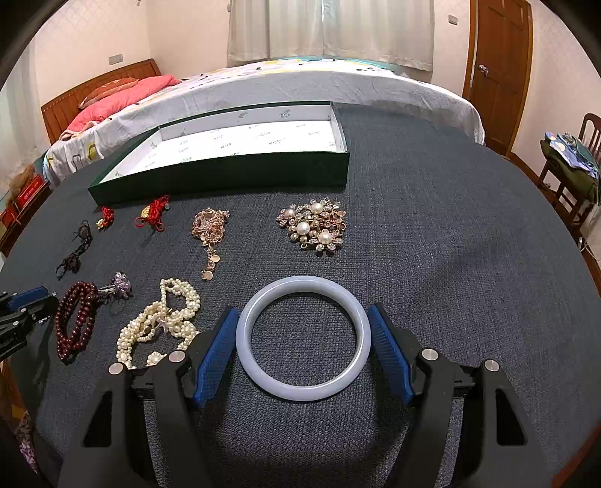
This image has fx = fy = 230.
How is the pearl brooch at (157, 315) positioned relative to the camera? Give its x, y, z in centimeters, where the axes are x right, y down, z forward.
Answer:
(-8.7, 3.8, 11.4)
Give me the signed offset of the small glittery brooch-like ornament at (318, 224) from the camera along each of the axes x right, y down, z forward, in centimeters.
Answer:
(1.0, -1.9, 15.9)
